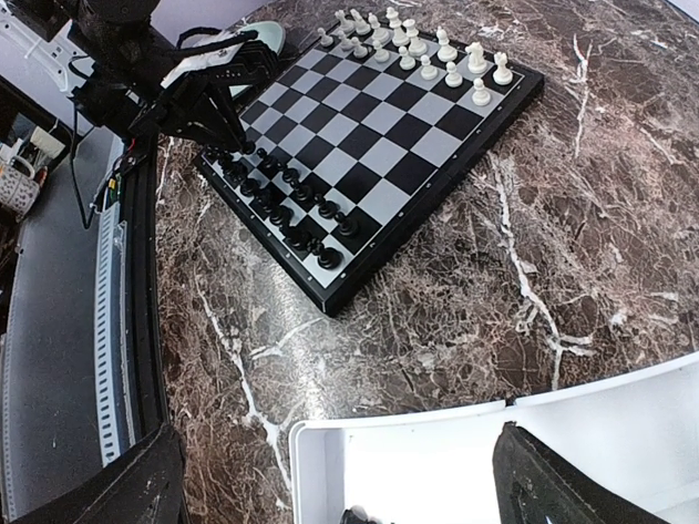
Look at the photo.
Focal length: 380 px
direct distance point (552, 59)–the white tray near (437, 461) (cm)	36.9
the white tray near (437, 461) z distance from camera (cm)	21.8
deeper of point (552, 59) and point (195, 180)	point (195, 180)
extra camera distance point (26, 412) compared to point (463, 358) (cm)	17.4
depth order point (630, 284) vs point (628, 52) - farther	point (628, 52)
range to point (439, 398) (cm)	23.9
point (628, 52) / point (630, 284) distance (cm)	25.0
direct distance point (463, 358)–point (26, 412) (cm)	64.0
